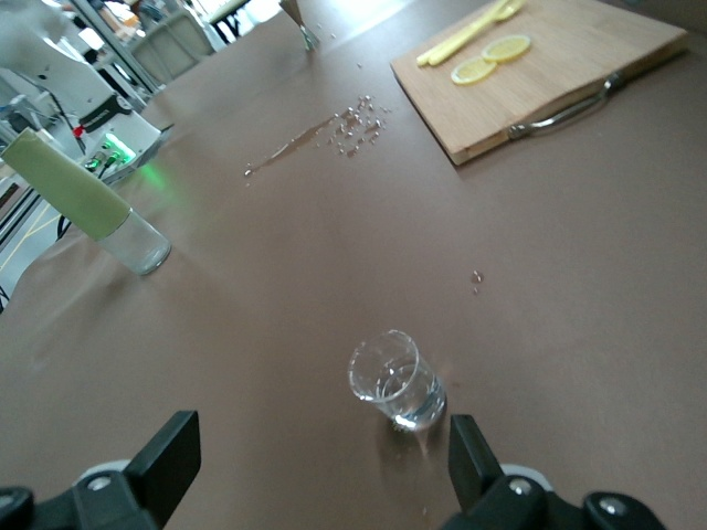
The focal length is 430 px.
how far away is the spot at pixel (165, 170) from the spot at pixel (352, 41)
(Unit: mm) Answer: 499
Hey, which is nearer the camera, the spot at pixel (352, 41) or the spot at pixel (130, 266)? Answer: spot at pixel (130, 266)
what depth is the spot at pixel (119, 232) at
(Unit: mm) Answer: 608
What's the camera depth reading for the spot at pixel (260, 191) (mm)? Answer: 648
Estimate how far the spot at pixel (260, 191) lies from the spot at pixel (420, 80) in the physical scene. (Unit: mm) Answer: 282
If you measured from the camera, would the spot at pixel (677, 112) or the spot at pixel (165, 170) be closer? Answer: spot at pixel (677, 112)
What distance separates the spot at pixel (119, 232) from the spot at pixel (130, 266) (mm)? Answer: 61
